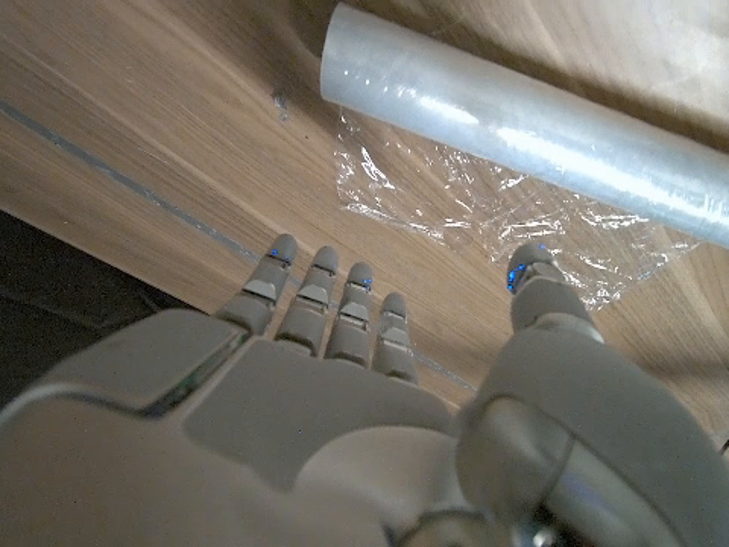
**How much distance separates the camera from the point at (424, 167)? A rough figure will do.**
27 centimetres.

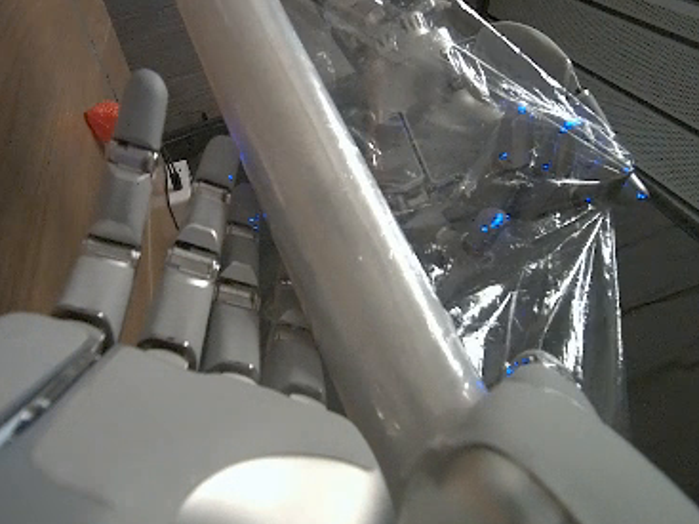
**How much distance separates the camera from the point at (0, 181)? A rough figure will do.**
23 centimetres.

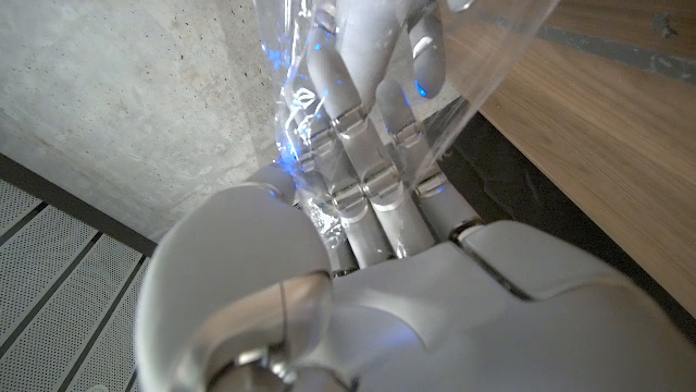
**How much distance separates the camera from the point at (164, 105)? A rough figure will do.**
83 centimetres.

